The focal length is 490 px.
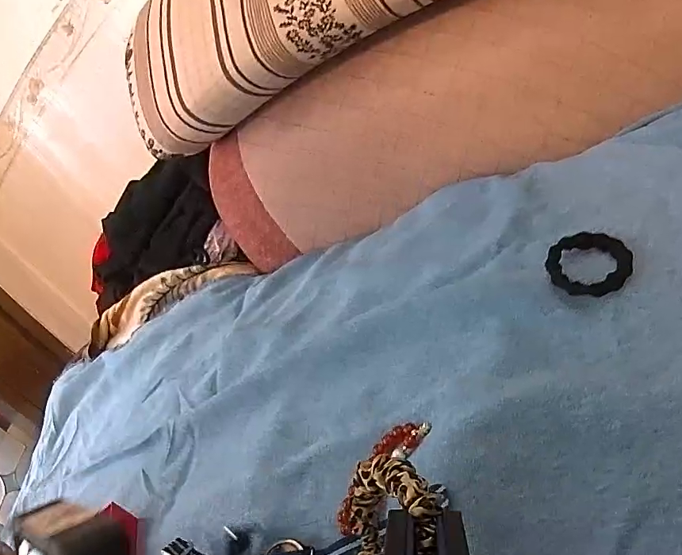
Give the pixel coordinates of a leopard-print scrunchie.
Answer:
(381, 486)

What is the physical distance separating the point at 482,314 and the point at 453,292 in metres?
0.038

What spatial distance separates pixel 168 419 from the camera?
0.471 m

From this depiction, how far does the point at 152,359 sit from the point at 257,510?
0.381m

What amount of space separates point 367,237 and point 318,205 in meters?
0.073

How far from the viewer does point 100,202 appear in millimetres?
1021

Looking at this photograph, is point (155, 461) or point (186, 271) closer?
point (155, 461)

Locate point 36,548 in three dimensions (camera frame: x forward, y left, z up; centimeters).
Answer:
(14.1, 12.4, -9.2)

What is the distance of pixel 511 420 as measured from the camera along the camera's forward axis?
0.224m

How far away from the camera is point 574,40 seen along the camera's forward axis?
0.383 metres

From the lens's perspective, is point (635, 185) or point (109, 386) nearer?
point (635, 185)

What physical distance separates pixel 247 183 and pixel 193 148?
0.083 metres

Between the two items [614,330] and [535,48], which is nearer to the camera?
[614,330]

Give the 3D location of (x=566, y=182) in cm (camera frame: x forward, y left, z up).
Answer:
(36.2, -17.7, 8.5)

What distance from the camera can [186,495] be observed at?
1.178 ft

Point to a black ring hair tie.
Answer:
(588,267)

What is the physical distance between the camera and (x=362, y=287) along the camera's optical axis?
0.420m

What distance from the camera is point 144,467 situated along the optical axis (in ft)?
1.442

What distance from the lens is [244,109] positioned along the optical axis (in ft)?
1.707
